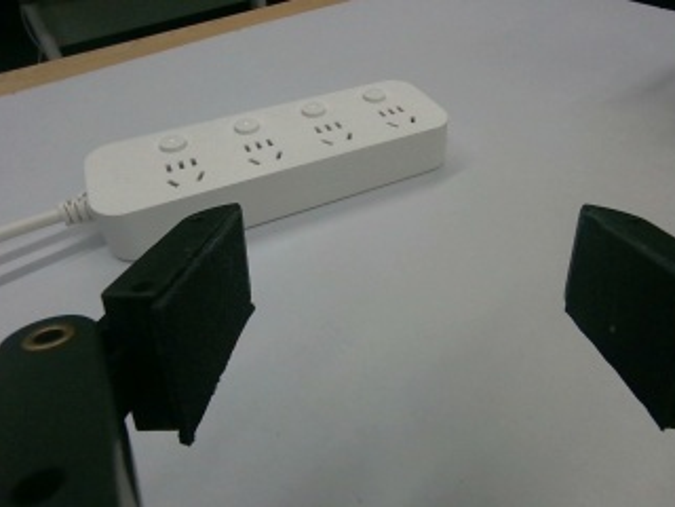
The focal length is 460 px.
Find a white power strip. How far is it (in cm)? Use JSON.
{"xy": [268, 159], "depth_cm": 24.3}
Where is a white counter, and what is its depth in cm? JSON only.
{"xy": [437, 349], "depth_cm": 20.0}
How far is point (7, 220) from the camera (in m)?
0.255
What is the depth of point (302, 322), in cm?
21.0
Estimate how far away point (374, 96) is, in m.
0.293
